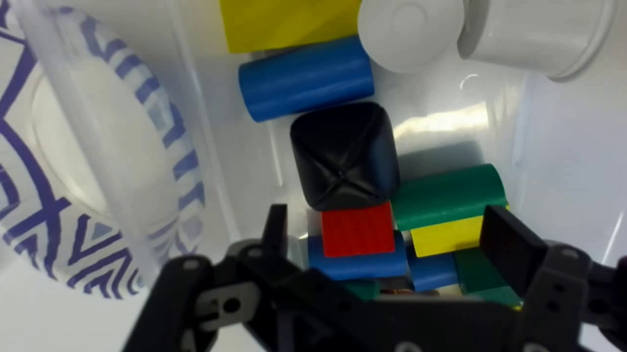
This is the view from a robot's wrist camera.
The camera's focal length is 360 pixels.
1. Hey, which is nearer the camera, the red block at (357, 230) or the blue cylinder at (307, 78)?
The blue cylinder
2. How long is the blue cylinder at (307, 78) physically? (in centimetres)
About 5.9 cm
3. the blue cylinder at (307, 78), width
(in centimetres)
About 2.8 cm
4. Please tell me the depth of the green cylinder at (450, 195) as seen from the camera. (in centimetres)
About 20.4 cm
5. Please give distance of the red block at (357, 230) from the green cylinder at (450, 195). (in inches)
About 2.2 in
